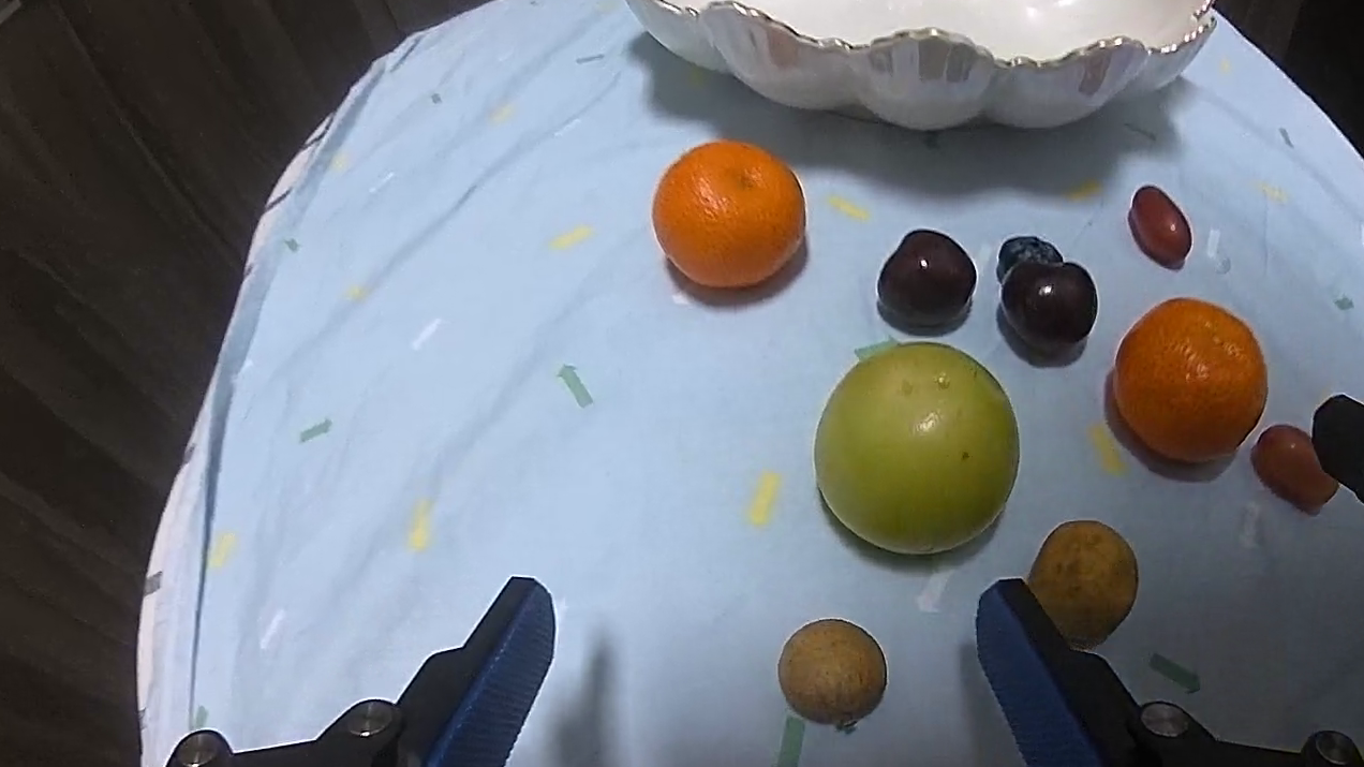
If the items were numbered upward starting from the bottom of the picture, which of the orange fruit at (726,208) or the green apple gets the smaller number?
the green apple
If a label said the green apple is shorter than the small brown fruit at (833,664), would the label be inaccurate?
yes
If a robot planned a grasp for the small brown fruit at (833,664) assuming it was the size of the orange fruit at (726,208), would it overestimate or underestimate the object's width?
overestimate
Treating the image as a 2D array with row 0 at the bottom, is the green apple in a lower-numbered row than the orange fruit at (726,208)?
yes
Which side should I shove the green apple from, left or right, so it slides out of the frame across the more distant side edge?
right
